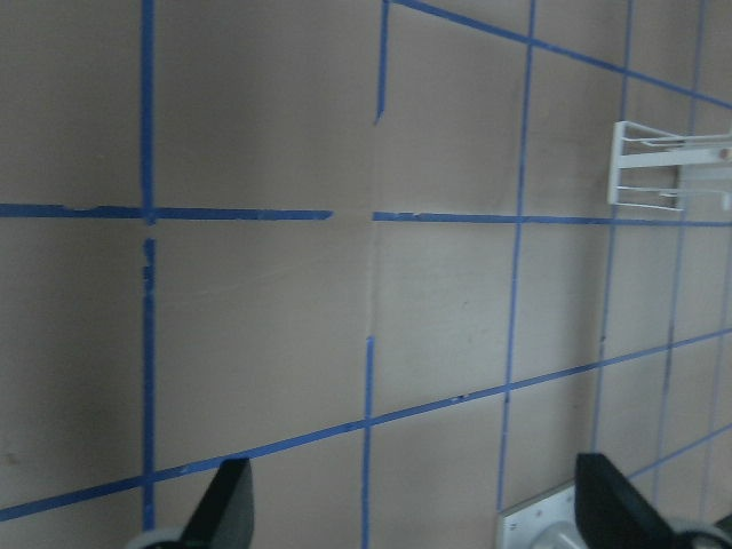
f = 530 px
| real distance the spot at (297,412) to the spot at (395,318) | 16 centimetres |
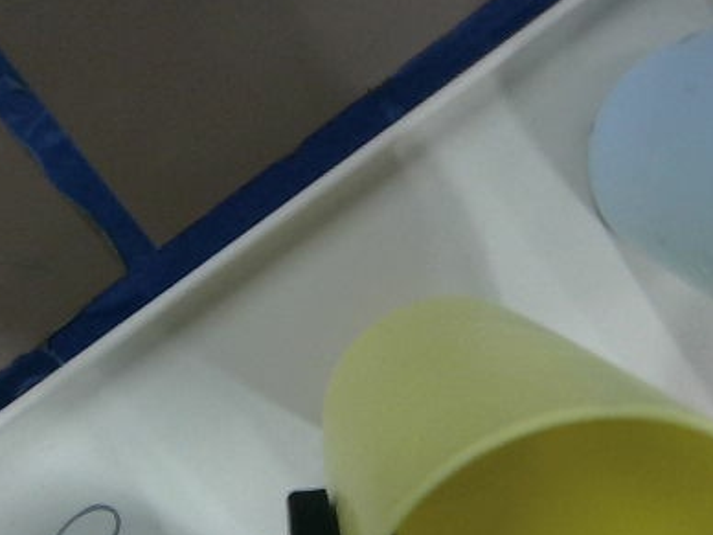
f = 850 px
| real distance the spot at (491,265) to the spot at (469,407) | 8 centimetres |
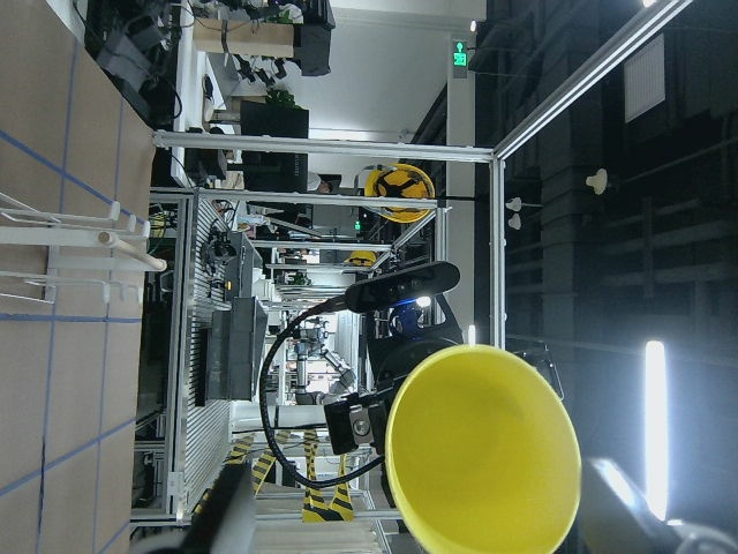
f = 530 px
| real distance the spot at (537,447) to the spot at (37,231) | 63 centimetres |
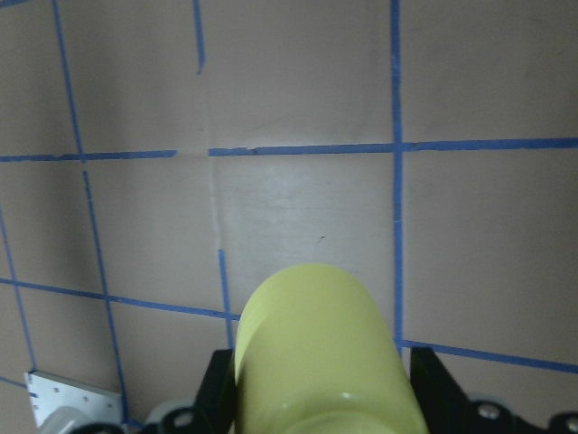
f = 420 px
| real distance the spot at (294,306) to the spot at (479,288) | 39 centimetres |
